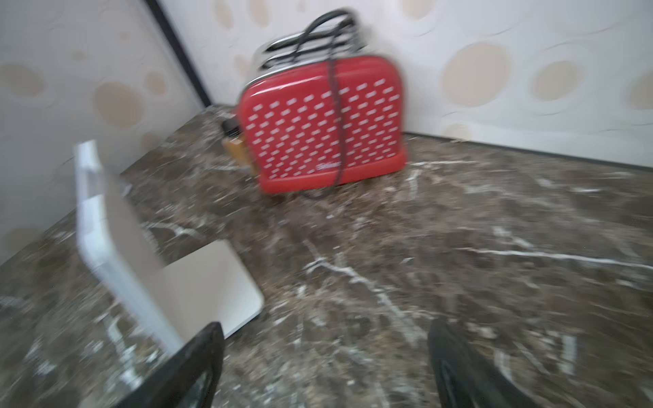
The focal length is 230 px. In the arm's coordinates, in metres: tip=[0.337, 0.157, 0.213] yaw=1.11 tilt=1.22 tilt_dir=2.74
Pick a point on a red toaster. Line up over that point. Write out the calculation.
Red toaster: pixel (325, 123)
Spot straight below the gripper: (355, 392)
Error right in the picture: about -0.012 m
Error up in the picture: about 0.274 m
Picture right, in the arm's axes = (cos(yaw), sin(yaw)) = (cos(1.11), sin(1.11)) = (0.445, 0.896)
Picture up, in the arm's axes = (-sin(yaw), cos(yaw)) = (-0.896, 0.445)
Move = error right * picture right + error up * picture up = -0.012 * (0.445, 0.896) + 0.274 * (-0.896, 0.445) = (-0.251, 0.111) m
Target = tip + move = (0.337, 0.157) + (-0.251, 0.111) = (0.086, 0.268) m
Length of the move = sqrt((-0.251)^2 + 0.111^2) = 0.274 m
Lined up before moving (within 0.02 m)? 0.274 >= 0.02, so no
